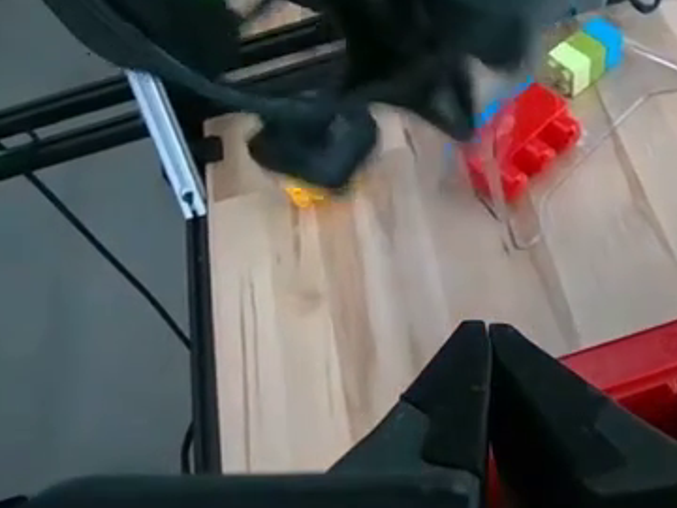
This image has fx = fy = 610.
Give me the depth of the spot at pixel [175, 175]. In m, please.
Approx. 0.552 m
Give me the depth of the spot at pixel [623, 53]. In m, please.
Approx. 0.509 m
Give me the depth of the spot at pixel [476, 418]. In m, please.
Approx. 0.069 m
